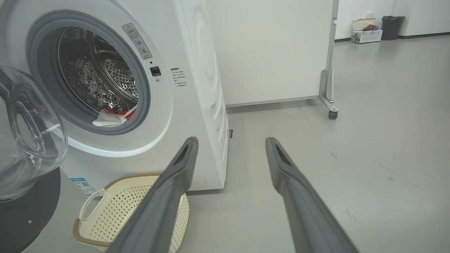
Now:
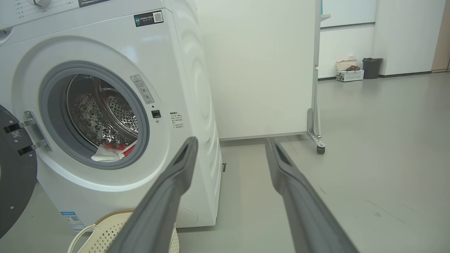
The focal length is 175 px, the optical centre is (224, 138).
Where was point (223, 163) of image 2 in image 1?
[230, 130]
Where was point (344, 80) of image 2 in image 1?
[360, 41]
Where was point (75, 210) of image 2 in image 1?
[84, 176]
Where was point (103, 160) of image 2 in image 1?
[105, 125]
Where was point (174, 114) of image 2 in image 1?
[176, 70]
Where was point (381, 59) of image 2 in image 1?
[403, 18]
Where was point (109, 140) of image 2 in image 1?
[111, 106]
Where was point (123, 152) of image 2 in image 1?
[125, 117]
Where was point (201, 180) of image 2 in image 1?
[208, 144]
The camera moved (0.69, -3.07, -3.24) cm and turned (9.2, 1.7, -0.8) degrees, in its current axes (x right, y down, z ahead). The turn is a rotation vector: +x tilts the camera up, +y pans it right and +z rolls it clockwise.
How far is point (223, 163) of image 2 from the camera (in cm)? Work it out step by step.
Match in image 1: (230, 130)
Lens distortion: small
With the camera's turn undone = (230, 130) rotated by (-9.2, -1.7, 0.8) degrees = (225, 158)
Parallax in y = 158 - 163 = -5 px, too small to triangulate
Estimated depth ~ 107.2 cm
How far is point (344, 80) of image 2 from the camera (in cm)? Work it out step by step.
Match in image 1: (360, 41)
Lens distortion: too large to triangulate
Estimated depth ~ 256.5 cm
